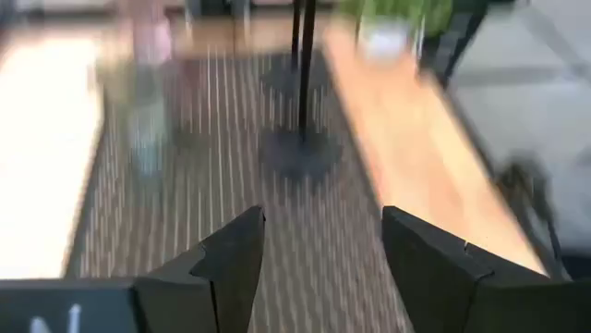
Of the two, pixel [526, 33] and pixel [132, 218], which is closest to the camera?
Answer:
Closer: pixel [132, 218]
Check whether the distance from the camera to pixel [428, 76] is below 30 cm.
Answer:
no
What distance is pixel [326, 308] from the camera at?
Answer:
It's about 18.2 cm away.
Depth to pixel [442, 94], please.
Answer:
Its depth is about 50.9 cm.
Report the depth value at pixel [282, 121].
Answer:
The camera is 27.2 cm from pixel [282, 121].
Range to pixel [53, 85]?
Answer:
Approximately 47.2 cm.
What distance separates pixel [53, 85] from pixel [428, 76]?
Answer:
It comes to 63.0 cm.
